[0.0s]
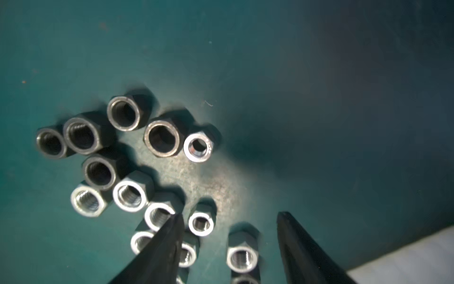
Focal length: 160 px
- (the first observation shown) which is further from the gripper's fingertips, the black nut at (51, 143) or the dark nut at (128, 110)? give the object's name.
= black nut
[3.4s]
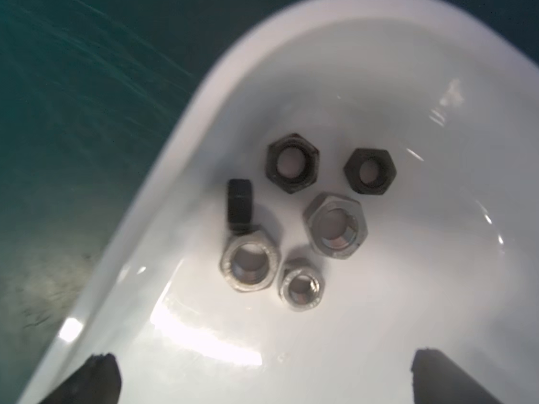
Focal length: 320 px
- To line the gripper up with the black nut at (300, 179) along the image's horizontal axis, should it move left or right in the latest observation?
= right
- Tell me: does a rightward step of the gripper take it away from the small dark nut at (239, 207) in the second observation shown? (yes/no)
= Yes.
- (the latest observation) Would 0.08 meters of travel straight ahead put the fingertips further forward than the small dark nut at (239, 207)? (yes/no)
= Yes.
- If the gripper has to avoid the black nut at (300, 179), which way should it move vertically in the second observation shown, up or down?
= down
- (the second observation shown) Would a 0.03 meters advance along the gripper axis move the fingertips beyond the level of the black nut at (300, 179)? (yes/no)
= No.
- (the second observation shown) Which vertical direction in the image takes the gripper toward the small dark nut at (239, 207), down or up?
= up
